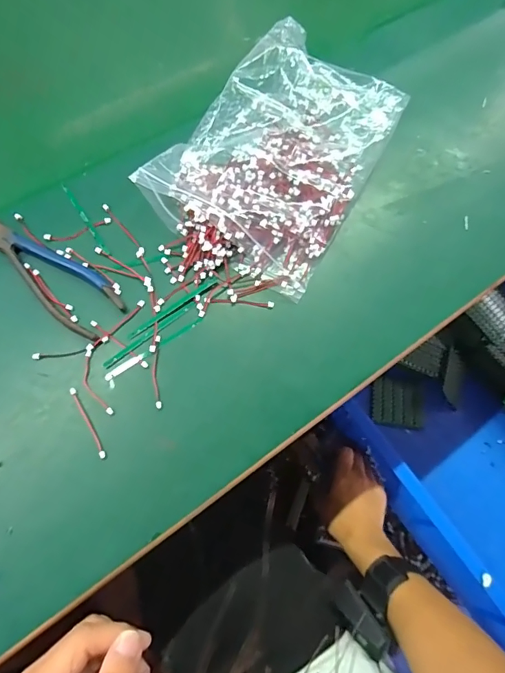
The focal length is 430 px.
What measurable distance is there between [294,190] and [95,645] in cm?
36.4

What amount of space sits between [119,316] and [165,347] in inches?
1.79

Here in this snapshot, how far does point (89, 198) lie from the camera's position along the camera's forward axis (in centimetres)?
38.5

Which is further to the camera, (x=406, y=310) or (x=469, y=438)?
(x=469, y=438)

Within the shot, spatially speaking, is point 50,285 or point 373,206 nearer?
point 50,285

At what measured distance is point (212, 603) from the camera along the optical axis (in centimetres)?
43.4

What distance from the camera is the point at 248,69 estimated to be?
0.406 m

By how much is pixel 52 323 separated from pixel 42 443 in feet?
0.300

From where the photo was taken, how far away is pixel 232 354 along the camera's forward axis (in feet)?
1.159

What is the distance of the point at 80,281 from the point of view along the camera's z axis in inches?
14.02

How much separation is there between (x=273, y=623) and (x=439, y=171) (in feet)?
1.565

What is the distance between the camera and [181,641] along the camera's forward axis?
415 mm

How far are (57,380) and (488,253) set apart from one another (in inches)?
15.15

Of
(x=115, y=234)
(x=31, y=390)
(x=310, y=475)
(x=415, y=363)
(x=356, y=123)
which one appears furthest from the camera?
(x=415, y=363)

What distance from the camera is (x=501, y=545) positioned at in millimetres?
664

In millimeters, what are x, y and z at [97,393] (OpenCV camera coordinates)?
(-118, 44, 330)

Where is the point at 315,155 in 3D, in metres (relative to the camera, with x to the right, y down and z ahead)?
(0.058, -0.165, 0.397)

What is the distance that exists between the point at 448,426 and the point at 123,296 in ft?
1.963

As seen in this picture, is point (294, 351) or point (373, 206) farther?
point (373, 206)

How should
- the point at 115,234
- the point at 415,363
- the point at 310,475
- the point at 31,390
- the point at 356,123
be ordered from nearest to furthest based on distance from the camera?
1. the point at 31,390
2. the point at 115,234
3. the point at 356,123
4. the point at 310,475
5. the point at 415,363

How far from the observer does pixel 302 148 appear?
40.1 cm

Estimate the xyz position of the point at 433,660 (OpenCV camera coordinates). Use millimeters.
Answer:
(162, 292, 391)

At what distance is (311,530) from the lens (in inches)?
25.32
